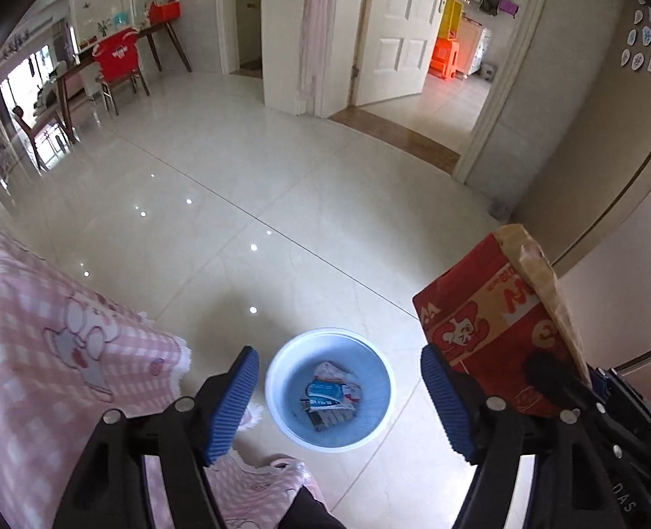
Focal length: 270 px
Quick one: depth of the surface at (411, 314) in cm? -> It's roughly 82.1cm from the lens.
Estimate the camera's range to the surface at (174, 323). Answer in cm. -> Estimated at 76.3cm.
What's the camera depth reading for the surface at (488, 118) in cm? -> That's 87.4cm.
